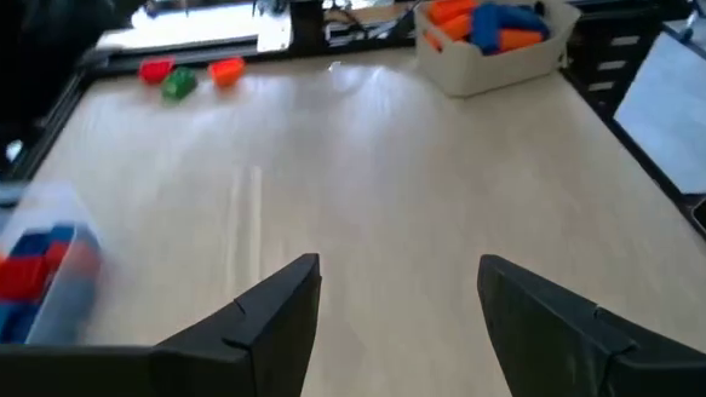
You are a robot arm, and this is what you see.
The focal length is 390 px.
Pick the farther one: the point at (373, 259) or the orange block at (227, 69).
the orange block at (227, 69)
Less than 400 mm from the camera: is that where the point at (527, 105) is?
no
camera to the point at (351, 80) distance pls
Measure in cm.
59.3 cm
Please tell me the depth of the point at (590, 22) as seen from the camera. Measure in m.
0.649 m
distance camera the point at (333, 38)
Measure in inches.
25.9 in
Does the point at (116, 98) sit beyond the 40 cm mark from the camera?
yes
